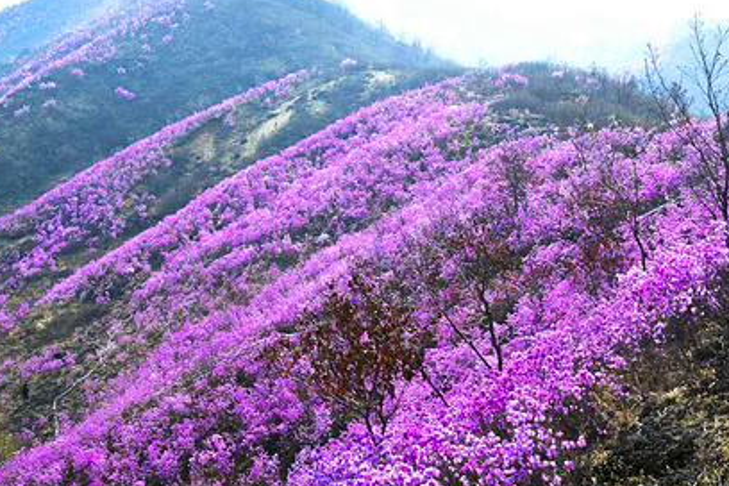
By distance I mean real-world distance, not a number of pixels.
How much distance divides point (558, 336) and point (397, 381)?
2711 mm

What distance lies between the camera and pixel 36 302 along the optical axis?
24040 mm

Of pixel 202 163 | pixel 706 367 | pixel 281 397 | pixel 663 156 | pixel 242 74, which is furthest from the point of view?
pixel 242 74

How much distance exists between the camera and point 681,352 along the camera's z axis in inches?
288

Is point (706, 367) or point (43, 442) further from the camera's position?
point (43, 442)

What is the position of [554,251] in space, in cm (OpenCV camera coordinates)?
(390, 20, 1376)

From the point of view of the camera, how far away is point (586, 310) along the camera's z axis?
9.66 meters

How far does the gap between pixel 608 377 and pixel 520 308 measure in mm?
4010

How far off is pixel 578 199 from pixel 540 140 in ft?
32.5

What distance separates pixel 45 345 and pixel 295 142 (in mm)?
20238

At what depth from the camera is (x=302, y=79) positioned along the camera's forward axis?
49236 mm

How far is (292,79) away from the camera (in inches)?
1941

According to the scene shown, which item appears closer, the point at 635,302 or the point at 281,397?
the point at 635,302

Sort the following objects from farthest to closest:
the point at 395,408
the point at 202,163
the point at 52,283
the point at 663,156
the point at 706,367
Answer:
1. the point at 202,163
2. the point at 52,283
3. the point at 663,156
4. the point at 395,408
5. the point at 706,367

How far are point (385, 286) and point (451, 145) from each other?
1316cm

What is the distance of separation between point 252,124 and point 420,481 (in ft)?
123

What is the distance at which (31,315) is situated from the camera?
23.0 m

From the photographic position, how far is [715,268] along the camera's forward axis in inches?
335

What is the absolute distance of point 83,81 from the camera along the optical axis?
49.3 meters

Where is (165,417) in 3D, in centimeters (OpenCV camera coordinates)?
(-424, 371, 1248)

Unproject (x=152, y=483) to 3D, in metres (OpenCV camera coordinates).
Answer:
(-4.00, 4.56, 11.00)

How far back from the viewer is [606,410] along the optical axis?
22.2 feet

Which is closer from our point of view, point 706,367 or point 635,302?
point 706,367
